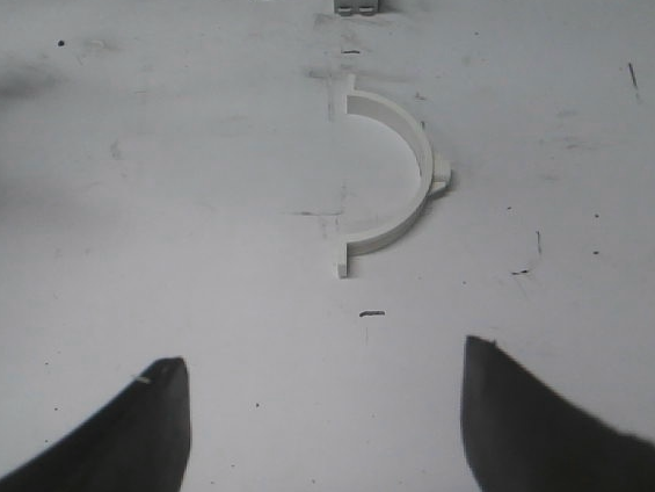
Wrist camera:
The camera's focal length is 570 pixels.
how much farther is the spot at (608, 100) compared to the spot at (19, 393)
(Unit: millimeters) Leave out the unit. 78
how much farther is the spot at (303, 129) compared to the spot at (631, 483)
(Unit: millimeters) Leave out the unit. 349
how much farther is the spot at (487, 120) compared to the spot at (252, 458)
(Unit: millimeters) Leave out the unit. 94
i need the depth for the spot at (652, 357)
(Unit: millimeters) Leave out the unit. 340
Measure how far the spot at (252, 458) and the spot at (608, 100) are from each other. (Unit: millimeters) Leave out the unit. 347
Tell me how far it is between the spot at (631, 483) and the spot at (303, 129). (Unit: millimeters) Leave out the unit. 371
